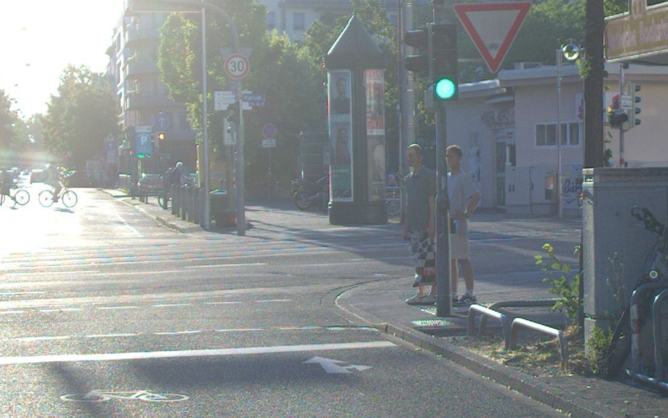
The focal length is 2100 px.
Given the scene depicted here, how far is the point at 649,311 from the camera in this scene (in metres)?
14.1

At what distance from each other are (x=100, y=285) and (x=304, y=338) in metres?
8.65

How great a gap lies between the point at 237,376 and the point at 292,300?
936 centimetres

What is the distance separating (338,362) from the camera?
57.4 ft

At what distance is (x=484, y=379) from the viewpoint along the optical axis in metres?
16.1

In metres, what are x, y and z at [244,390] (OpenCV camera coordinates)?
(-0.65, 1.30, 15.20)

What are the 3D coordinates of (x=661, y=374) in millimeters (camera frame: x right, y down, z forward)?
(2315, 1164, 14785)

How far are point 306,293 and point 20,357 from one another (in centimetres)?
926

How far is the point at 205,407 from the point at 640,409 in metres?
2.89

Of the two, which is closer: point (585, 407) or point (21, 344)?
point (585, 407)

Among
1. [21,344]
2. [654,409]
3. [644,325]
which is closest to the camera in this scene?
[654,409]

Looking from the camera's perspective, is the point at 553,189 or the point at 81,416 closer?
the point at 81,416

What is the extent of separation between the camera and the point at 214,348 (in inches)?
734

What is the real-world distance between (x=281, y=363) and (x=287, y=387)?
199 cm

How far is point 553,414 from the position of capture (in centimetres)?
1373

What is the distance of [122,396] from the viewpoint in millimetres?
14665

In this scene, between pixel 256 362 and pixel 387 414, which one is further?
pixel 256 362

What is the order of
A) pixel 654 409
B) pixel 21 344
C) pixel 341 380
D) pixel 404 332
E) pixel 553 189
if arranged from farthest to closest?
pixel 553 189 → pixel 404 332 → pixel 21 344 → pixel 341 380 → pixel 654 409

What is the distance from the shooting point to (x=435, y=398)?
1473 centimetres

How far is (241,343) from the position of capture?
19405mm

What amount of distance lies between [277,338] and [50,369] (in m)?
3.91

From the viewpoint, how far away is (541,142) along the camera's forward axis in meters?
58.7

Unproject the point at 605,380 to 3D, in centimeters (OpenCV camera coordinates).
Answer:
(193, 121, 1488)
